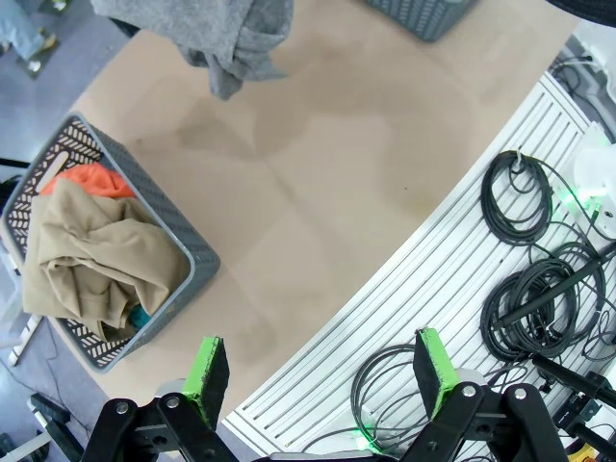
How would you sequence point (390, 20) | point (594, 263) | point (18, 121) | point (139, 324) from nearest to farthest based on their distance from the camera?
point (139, 324) < point (390, 20) < point (594, 263) < point (18, 121)

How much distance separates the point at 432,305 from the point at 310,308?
264 millimetres

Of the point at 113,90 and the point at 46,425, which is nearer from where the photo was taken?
the point at 113,90

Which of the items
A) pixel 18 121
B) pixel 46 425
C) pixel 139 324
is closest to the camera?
pixel 139 324

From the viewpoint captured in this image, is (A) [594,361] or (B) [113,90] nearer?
(B) [113,90]

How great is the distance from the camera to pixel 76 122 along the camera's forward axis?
40.7 cm

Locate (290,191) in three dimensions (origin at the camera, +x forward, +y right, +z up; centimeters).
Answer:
(49.3, -2.3, 5.7)

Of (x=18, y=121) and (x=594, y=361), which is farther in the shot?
(x=18, y=121)

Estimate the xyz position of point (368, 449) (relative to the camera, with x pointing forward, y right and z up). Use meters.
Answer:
(0.561, 0.116, -0.408)

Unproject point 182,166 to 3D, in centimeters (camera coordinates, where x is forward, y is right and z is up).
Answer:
(50.6, -18.9, 9.9)

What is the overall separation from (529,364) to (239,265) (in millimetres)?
615

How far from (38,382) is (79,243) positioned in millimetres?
1878

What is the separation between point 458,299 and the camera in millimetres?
609

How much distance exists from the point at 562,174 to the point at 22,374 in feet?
8.39

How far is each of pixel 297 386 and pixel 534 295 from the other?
0.50 meters

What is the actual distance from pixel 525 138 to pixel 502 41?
21.8 centimetres

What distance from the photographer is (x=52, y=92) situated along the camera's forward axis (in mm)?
1479

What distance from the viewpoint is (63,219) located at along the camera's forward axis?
0.33 meters

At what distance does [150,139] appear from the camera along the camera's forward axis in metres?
0.51

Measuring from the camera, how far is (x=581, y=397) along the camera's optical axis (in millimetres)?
529

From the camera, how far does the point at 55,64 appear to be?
1489 millimetres

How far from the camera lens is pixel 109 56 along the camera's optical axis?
4.772ft

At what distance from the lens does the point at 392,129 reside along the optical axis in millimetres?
486
